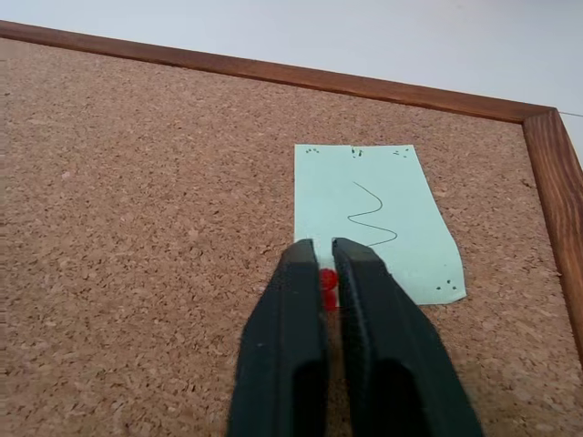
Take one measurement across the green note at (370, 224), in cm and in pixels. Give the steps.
True span ≈ 5.3 cm
Edges: (293, 224), (444, 224)
Apparent span = 444 − 293 = 151 px
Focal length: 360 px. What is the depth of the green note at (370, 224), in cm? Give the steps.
Distance from the camera = focal length × true span / apparent span = 360 × 5.3 / 151 = 12.6 cm
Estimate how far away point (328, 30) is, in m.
0.27
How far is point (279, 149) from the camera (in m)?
0.15
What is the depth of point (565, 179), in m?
0.14
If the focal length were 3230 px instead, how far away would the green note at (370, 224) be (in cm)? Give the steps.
Distance from the camera = focal length × true span / apparent span = 3230 × 5.3 / 151 = 113.4 cm
